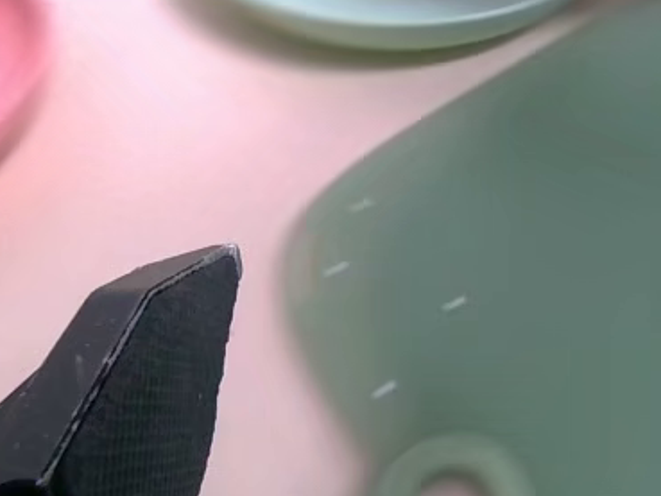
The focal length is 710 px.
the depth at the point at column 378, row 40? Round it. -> ~27 centimeters.
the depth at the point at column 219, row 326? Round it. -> ~10 centimeters.
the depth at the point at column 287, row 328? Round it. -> ~20 centimeters.
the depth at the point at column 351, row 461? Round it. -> ~17 centimeters.
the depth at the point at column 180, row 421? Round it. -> ~8 centimeters.
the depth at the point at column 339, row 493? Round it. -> ~16 centimeters.
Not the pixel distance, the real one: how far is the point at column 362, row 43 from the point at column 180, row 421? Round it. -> ~22 centimeters.
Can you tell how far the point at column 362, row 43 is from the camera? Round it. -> ~27 centimeters.
